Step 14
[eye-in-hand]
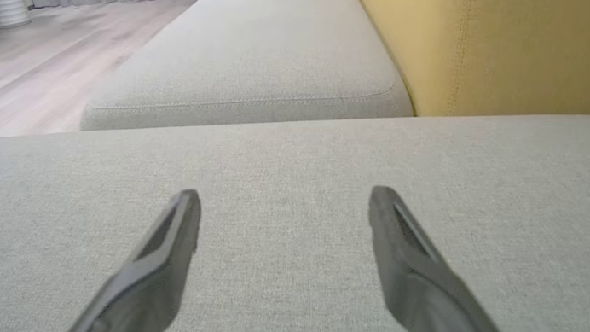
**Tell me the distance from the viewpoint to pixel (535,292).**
25.1 cm

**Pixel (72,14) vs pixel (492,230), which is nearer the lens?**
pixel (492,230)

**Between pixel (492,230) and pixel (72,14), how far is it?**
377.0 cm

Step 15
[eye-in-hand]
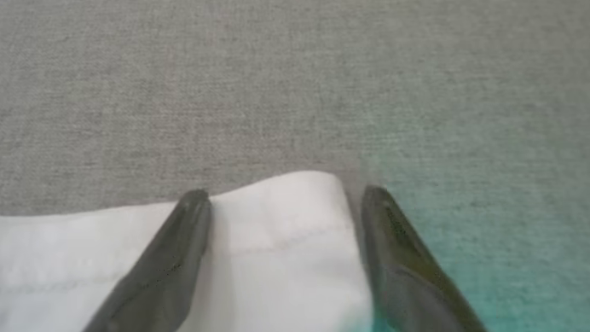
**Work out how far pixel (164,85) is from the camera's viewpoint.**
12.2 cm

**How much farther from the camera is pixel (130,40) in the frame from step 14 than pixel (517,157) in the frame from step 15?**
231.4 cm

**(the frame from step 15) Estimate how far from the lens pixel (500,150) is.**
10.3 cm

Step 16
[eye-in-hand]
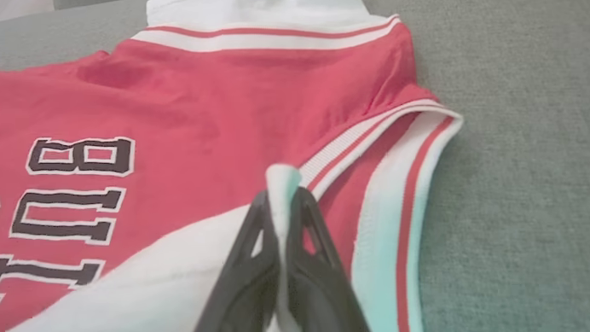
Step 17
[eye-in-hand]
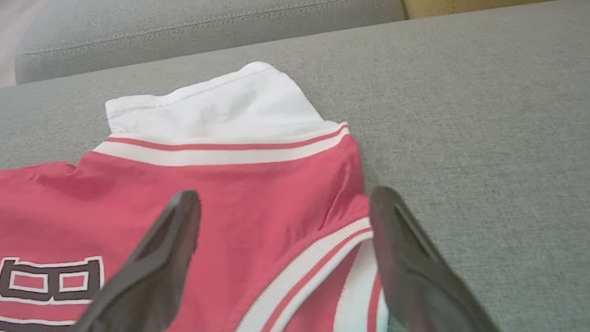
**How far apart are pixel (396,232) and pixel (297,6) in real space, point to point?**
49.1 cm

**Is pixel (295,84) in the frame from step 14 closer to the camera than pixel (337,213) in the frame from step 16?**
nope

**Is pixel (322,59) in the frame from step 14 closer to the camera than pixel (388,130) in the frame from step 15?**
nope

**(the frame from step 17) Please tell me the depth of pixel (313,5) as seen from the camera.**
53.2 cm

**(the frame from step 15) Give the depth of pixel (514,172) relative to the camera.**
10.0 cm

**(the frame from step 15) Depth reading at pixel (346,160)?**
10.5 cm

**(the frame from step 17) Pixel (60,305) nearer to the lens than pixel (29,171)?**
yep

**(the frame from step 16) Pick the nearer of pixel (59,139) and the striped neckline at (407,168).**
the striped neckline at (407,168)

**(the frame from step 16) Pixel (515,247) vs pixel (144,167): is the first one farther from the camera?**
nope

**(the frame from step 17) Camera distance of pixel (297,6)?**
53.2 cm

